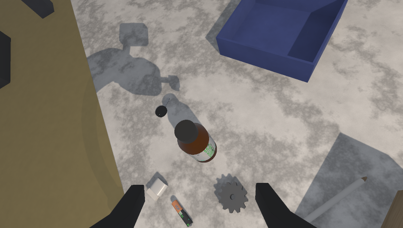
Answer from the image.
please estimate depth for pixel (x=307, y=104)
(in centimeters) 34.4 centimeters
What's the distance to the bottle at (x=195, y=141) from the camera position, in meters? 0.272 meters
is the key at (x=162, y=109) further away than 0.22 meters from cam yes
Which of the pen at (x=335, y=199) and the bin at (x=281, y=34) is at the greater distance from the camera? the bin
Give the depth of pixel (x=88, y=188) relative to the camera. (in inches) 48.8 inches
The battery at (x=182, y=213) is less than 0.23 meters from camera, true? no
